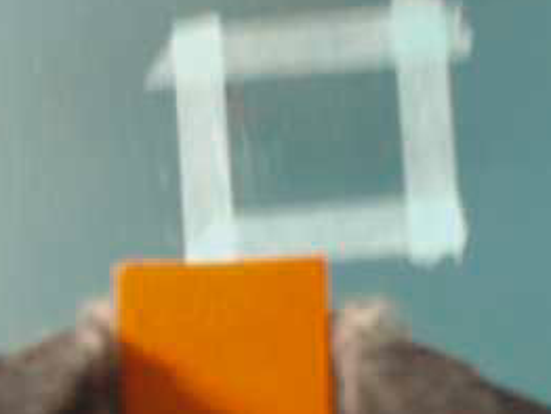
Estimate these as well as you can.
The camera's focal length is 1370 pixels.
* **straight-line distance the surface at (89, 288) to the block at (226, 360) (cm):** 17
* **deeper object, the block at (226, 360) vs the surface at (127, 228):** surface at (127, 228)
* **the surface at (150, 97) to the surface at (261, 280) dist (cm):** 18
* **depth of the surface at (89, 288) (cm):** 32
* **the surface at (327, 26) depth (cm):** 33
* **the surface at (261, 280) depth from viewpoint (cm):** 15
